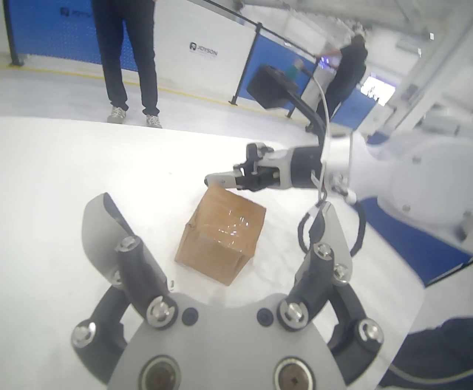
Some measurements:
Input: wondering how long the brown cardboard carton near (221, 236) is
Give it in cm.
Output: 10.7 centimeters.
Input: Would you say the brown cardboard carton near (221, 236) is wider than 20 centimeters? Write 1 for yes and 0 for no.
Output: 0
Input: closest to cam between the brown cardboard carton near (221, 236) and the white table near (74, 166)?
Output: The brown cardboard carton.
